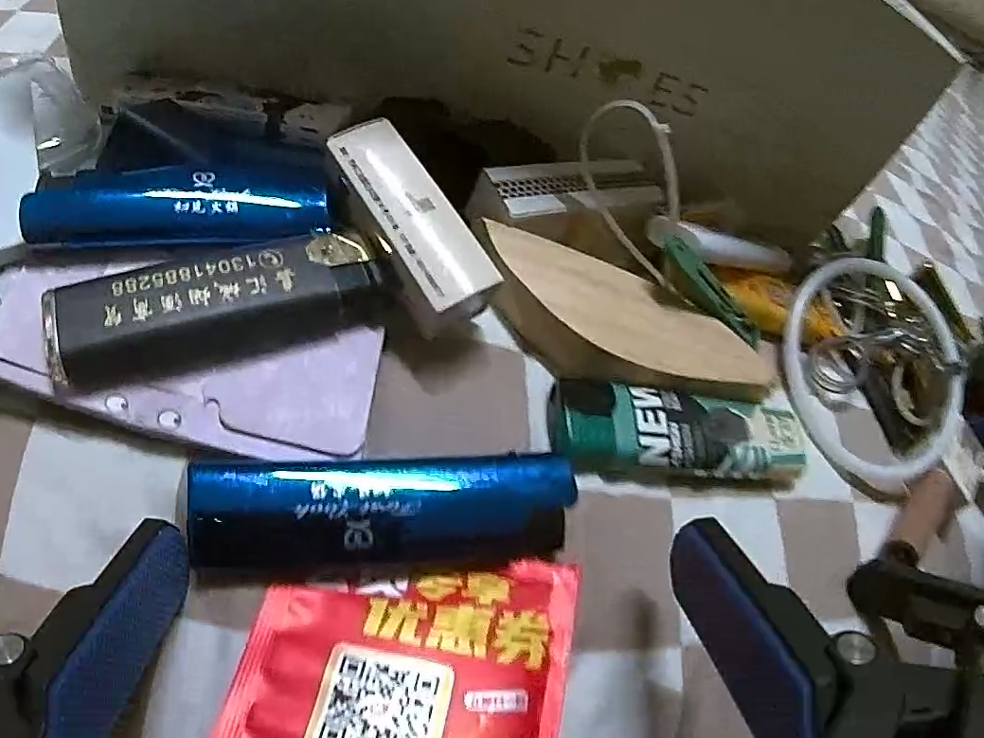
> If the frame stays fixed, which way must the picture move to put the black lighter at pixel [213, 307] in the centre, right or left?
Right
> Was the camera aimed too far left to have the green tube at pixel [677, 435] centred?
Yes
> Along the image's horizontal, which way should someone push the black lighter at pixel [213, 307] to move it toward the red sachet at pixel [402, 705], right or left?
Right
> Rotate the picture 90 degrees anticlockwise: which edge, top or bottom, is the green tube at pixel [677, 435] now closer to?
Top
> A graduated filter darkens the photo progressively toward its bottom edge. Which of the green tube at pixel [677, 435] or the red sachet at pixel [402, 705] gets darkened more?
The red sachet
